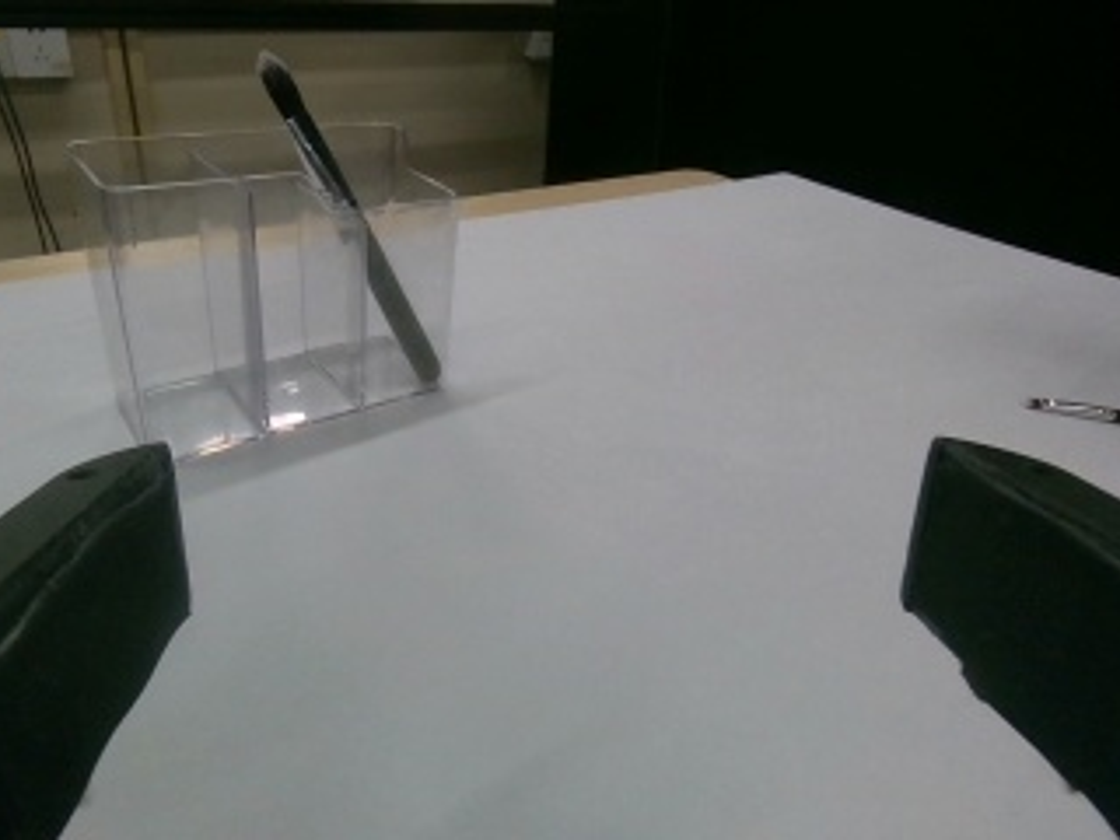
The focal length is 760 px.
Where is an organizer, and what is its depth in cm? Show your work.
Location: (253, 348)
Endpoints: (254, 136), (308, 421)
Apparent size = √((308 − 254)² + (421 − 136)²) = 290 px
Real size ≈ 11.2 cm
Distance = focal length × real size / apparent size = 760 × 11.2 / 290 = 29.4 cm
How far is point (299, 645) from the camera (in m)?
0.212
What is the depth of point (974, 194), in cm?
102.4
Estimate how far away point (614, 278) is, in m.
0.460
